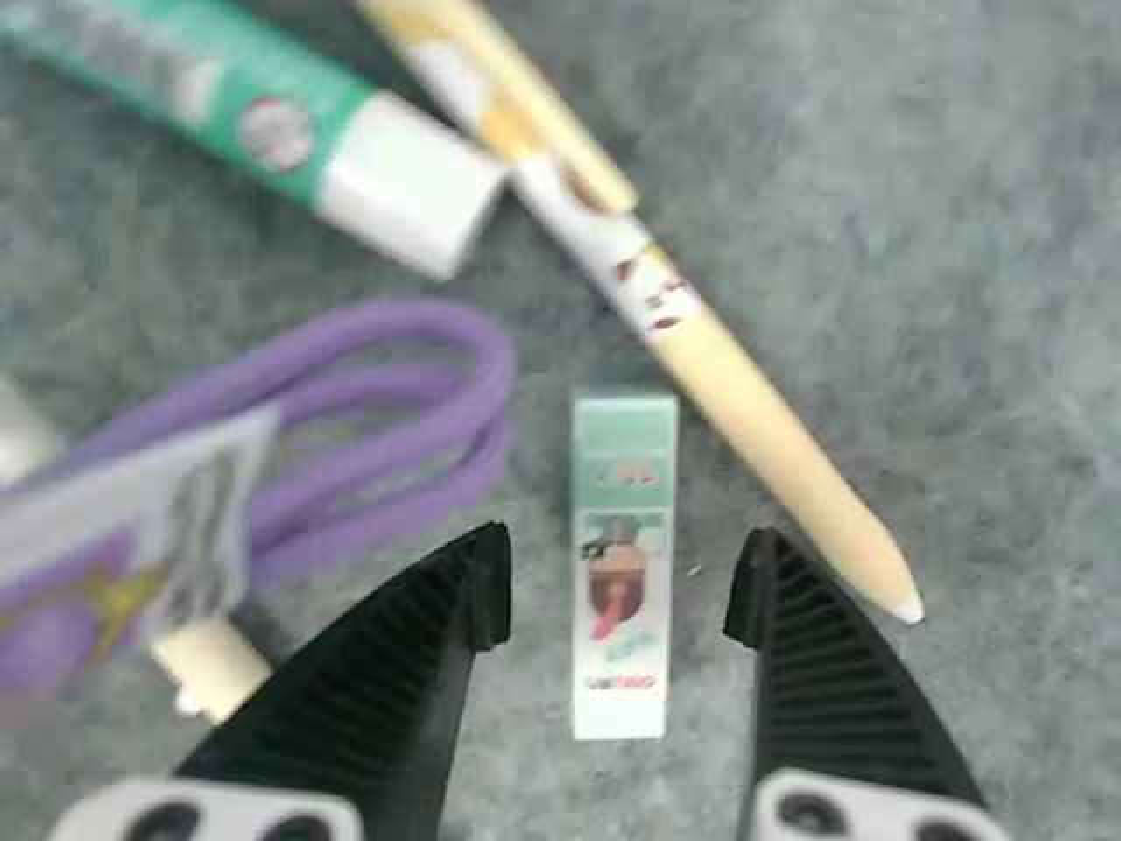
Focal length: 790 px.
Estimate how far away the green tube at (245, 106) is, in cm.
11.4
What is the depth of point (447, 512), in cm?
13.9
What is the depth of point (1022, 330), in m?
0.135
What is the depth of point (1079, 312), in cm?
13.4
